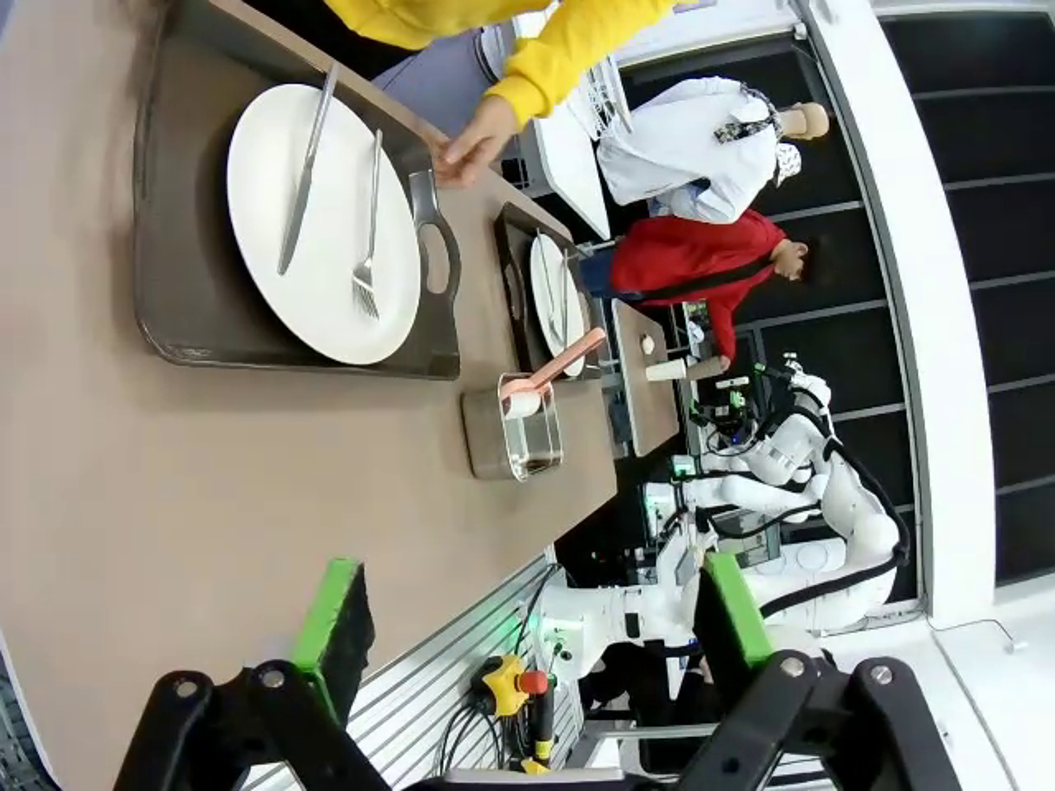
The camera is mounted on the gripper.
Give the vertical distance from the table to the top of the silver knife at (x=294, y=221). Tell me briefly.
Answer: It reaches 22 mm.
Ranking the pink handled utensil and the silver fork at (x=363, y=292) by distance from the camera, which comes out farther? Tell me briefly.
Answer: It's the pink handled utensil.
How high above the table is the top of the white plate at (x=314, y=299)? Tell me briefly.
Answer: Its top is 24 mm up.
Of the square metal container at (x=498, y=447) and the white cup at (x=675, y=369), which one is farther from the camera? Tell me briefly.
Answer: It's the white cup.
